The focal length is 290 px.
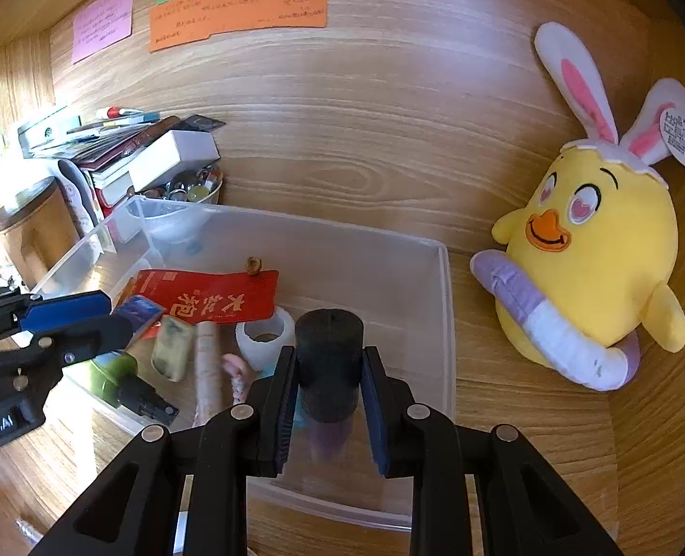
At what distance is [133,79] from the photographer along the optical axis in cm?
23.3

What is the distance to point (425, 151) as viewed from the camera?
24.9cm

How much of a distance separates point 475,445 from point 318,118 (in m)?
0.275

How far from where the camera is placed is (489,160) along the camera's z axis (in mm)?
237

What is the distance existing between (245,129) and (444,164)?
203 mm

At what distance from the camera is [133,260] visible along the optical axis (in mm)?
222

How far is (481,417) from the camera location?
0.171 metres

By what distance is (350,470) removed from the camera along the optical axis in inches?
5.68

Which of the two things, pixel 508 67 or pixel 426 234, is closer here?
pixel 508 67

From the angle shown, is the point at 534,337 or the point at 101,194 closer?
the point at 534,337

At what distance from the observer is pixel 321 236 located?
19.7cm

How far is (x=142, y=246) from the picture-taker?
9.07 inches

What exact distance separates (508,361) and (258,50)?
353 mm

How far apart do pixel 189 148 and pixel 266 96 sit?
0.296 feet

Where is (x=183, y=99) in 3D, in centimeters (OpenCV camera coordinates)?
(-17.3, -20.2, 25.0)

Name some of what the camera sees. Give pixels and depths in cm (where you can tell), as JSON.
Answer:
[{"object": "bin", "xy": [446, 329], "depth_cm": 13.3}, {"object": "yellow chick plush", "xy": [590, 272]}, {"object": "black-capped purple tube", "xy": [328, 349], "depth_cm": 10.5}]

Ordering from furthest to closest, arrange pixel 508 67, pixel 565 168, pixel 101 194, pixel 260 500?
pixel 101 194
pixel 508 67
pixel 565 168
pixel 260 500

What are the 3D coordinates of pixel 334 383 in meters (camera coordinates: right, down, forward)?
(-0.003, 0.041, 0.108)
